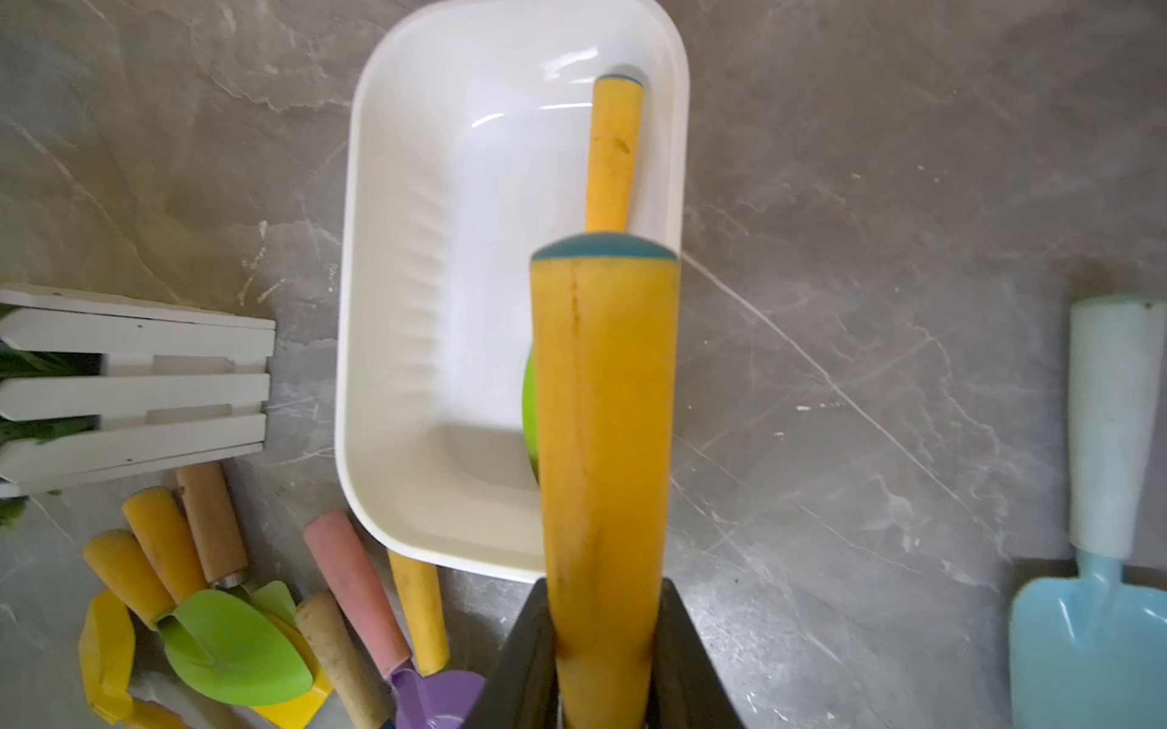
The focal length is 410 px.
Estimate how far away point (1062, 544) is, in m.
0.190
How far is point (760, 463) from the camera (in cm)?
21.9
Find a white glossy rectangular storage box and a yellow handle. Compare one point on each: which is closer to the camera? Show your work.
White glossy rectangular storage box: pixel (471, 107), depth ≈ 24.7 cm
Yellow handle: pixel (617, 97), depth ≈ 19.9 cm
Compare the depths: 19.9 < 24.7
Answer: yellow handle
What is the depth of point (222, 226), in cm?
30.4
